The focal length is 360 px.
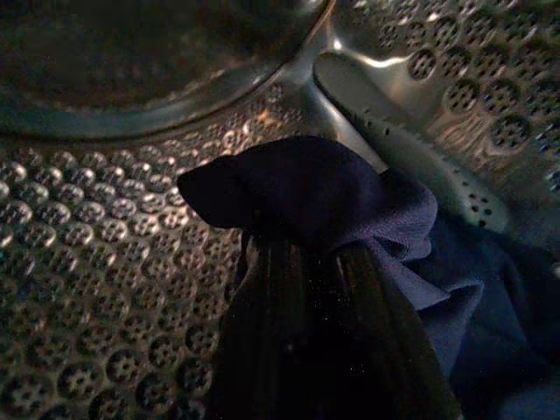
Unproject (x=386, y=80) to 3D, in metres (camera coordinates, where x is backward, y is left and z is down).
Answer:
(-0.349, -0.103, -0.129)

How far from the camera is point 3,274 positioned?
30.0 centimetres

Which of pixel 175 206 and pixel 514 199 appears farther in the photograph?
pixel 175 206

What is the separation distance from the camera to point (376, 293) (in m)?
0.068

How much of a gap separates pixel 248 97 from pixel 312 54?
0.091m

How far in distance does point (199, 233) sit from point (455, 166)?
9.24 inches

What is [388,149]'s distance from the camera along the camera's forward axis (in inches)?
12.17

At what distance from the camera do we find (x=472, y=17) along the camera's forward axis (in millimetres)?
274

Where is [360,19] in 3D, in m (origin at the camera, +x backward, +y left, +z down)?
(-0.362, -0.081, -0.197)

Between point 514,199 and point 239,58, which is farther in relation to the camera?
point 239,58

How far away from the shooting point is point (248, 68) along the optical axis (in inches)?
16.27

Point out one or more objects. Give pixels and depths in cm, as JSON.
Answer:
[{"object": "perforated steel drum wall", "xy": [87, 289], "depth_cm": 30.5}, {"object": "dark navy garment", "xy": [307, 188], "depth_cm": 8.6}]

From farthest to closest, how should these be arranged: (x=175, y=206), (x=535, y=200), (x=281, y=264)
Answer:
(x=175, y=206), (x=535, y=200), (x=281, y=264)

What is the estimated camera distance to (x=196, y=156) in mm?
404

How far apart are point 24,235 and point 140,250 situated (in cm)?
10.3

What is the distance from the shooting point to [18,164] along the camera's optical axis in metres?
0.349

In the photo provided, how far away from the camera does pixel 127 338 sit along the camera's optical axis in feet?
0.937

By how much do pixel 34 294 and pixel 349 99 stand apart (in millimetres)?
327
